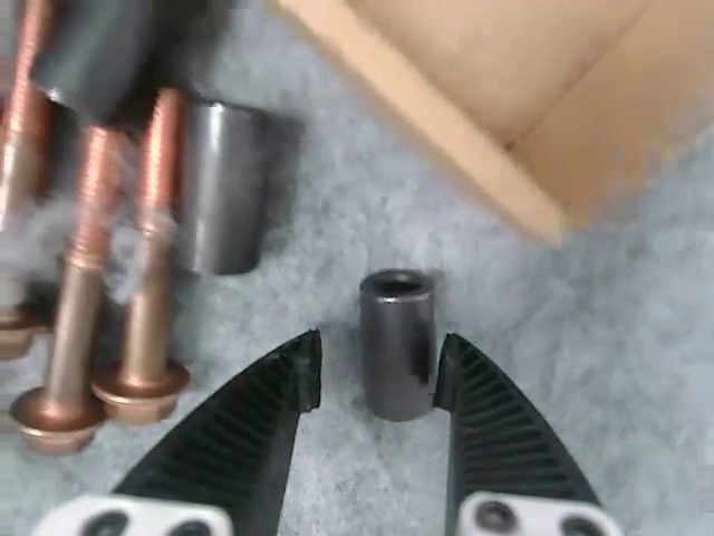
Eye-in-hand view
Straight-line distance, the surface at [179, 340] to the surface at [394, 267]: 5.8 cm.
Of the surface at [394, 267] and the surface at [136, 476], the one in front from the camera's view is the surface at [136, 476].
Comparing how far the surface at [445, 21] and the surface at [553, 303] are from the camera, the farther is the surface at [553, 303].
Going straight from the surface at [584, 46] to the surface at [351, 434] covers 12.0 cm.
